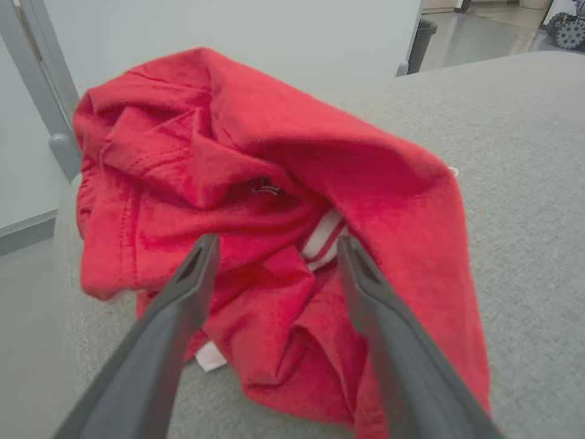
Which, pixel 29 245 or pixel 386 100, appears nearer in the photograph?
pixel 386 100

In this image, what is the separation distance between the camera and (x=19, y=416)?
1.277 feet

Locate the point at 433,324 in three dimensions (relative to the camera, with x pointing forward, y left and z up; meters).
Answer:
(0.097, -0.044, -0.033)

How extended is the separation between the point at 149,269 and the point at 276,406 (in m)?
0.069

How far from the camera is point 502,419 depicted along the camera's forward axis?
12.5 centimetres

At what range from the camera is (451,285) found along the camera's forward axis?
10.0 cm

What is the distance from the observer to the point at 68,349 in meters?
0.165

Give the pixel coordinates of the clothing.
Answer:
(254, 183)

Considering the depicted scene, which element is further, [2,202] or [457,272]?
[2,202]

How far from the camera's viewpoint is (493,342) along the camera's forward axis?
148 mm

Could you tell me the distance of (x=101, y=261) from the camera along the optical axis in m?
0.106

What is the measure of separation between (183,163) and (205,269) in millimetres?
54

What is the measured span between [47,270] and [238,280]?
2.190 ft

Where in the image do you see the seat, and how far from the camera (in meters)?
(546, 183), 0.244 meters

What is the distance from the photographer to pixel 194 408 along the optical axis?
12.7cm

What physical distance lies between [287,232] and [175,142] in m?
0.062

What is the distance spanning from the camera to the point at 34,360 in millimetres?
448

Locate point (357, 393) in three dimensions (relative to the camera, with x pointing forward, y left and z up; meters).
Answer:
(0.098, -0.021, -0.056)
